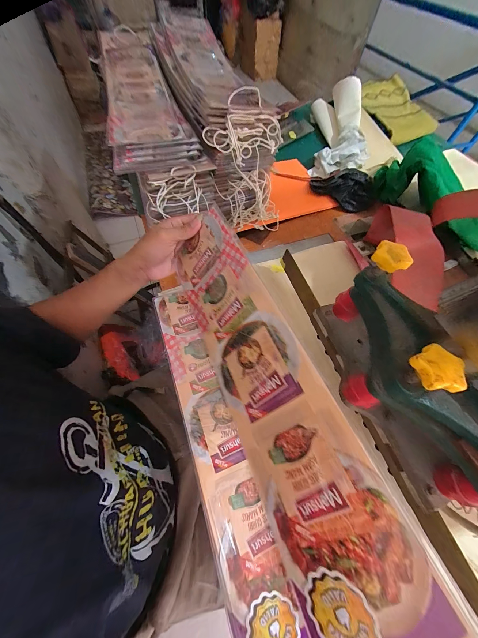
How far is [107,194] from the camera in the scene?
2.013 metres

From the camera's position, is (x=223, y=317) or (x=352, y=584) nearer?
(x=352, y=584)

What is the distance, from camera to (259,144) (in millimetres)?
433

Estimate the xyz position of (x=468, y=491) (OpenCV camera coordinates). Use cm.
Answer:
(22.8, 17.1, 22.6)

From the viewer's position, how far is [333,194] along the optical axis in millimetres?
638

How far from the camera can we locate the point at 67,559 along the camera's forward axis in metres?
0.188

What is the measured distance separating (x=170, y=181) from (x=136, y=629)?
2.471 ft

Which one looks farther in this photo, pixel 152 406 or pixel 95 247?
pixel 95 247

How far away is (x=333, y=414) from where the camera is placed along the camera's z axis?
0.207 metres

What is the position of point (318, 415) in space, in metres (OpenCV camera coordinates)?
(0.075, 0.091, 0.214)

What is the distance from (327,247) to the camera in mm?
562

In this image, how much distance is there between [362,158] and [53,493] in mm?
1055

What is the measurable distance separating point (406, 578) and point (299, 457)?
0.095 meters

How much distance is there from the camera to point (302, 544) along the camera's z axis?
0.662 feet

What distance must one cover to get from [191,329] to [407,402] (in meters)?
0.315

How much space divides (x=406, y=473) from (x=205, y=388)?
27.4 centimetres

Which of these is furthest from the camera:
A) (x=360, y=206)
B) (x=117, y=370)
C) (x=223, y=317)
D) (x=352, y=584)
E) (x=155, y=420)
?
(x=117, y=370)

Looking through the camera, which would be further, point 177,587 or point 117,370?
point 117,370

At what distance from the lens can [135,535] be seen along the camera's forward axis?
0.307 meters

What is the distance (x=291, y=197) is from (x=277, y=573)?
2.432 ft

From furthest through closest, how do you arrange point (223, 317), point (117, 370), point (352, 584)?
point (117, 370) > point (223, 317) > point (352, 584)

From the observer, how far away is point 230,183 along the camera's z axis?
49.3 centimetres

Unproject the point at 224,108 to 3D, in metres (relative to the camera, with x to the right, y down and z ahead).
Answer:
(-0.024, -0.356, 0.386)
